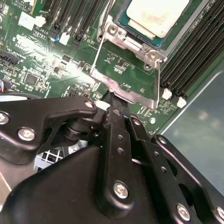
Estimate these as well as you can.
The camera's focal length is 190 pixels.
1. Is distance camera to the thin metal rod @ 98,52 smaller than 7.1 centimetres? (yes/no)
no
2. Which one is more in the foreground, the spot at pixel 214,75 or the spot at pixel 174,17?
the spot at pixel 174,17
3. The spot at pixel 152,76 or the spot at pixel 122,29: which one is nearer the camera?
the spot at pixel 122,29
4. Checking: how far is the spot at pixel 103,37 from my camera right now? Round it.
17 centimetres
